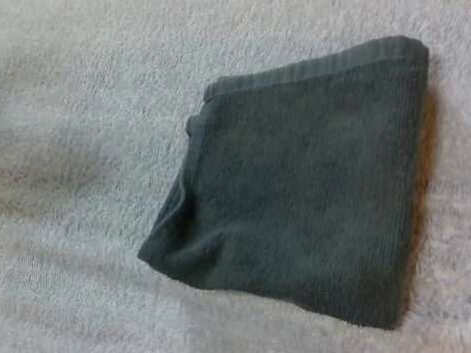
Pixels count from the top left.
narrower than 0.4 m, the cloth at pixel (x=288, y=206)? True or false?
True
